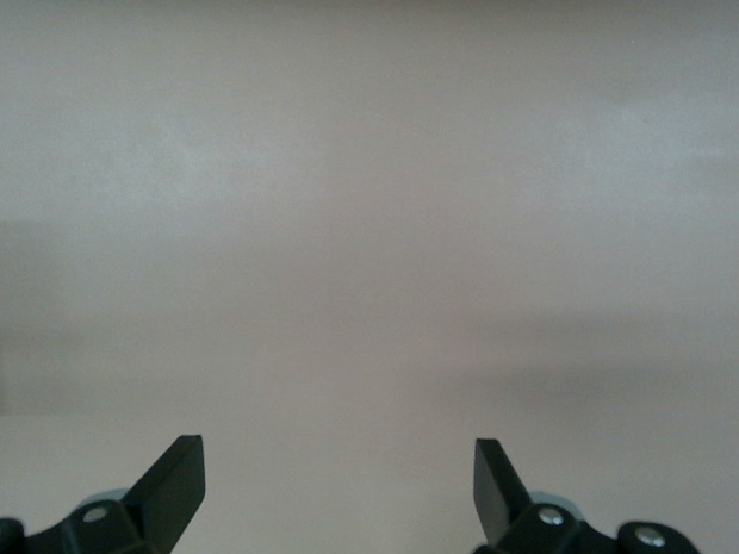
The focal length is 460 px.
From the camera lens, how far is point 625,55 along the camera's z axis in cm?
53.7

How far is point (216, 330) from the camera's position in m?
0.582

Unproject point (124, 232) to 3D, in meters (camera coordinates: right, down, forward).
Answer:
(-0.302, -0.054, 0.570)

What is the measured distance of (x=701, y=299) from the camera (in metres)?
0.569

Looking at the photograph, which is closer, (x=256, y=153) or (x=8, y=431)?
(x=256, y=153)

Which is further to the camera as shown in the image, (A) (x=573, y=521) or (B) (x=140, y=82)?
(B) (x=140, y=82)

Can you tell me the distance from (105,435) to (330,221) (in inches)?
16.06

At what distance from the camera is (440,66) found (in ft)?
1.778

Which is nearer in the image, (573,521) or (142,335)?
(573,521)

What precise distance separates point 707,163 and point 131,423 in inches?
31.17

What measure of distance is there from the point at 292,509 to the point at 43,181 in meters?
0.520

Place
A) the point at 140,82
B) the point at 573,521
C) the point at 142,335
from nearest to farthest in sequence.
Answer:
1. the point at 573,521
2. the point at 140,82
3. the point at 142,335

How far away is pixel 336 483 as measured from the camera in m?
0.603

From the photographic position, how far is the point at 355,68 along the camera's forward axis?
544mm

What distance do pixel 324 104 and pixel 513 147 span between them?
0.757 feet

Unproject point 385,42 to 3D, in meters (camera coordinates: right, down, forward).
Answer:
(0.019, -0.275, 0.540)

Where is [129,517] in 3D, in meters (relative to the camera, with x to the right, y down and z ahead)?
(-0.058, 0.058, 0.111)

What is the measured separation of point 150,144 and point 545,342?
0.543 metres

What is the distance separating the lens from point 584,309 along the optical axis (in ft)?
1.877

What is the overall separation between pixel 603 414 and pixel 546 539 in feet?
1.873

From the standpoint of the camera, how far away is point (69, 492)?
0.609 m

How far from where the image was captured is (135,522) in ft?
0.370

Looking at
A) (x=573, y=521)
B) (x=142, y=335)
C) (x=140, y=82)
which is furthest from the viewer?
(x=142, y=335)
